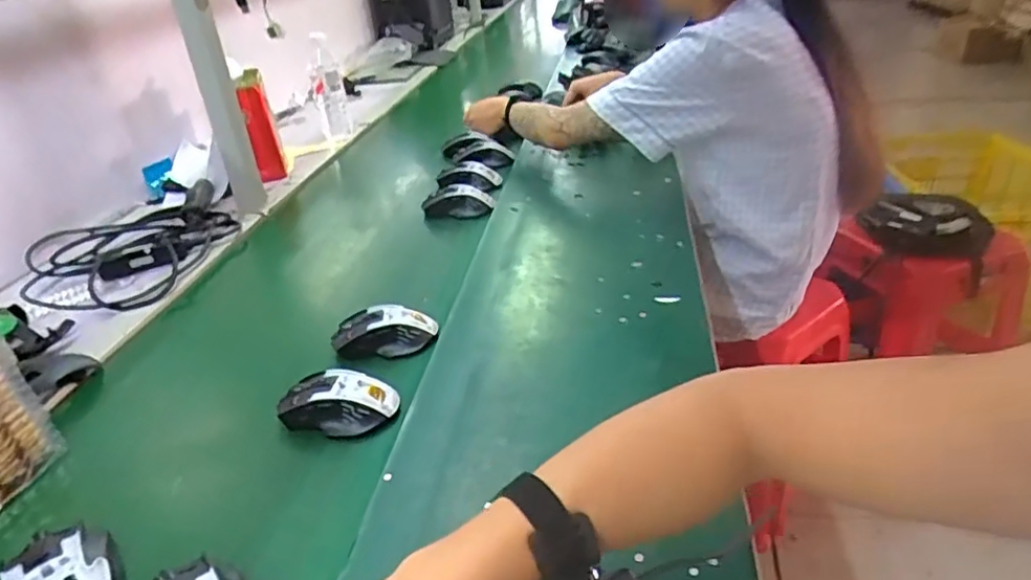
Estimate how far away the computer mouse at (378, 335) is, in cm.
74.3
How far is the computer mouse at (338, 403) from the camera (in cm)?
63.9
